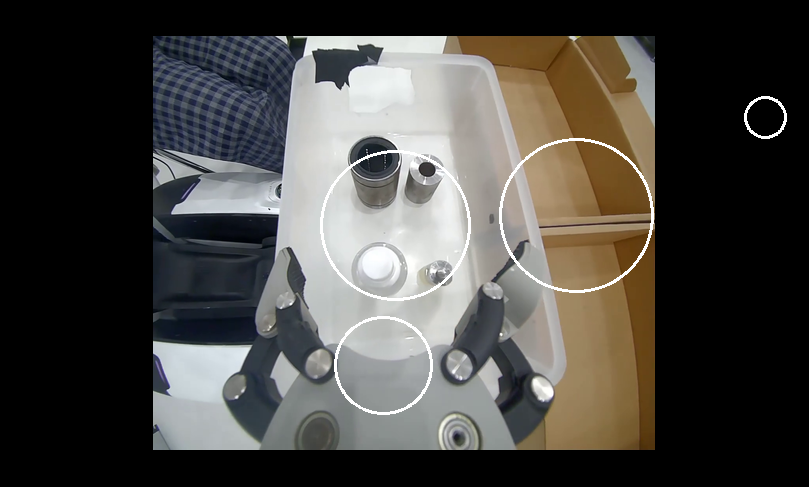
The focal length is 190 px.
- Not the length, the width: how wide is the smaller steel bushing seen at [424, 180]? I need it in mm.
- 35 millimetres.
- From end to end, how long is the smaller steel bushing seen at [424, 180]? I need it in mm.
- 60 millimetres.
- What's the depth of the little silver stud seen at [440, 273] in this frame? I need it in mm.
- 177 millimetres.
